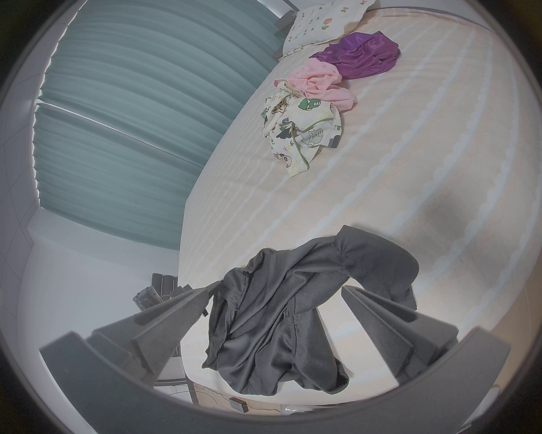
**Less than 500 mm between the lens and pixel x=330, y=155?**
yes

**From where the camera sits, does pixel x=359, y=161 lie nearer than pixel x=383, y=183?**
no

**depth from camera for pixel x=172, y=170**
1418 mm

